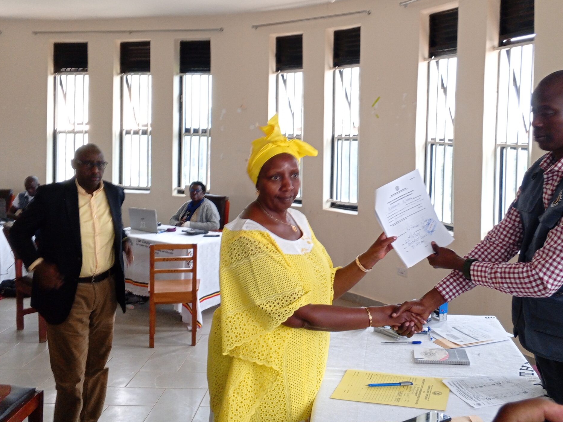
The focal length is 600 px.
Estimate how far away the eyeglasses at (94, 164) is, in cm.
323.0
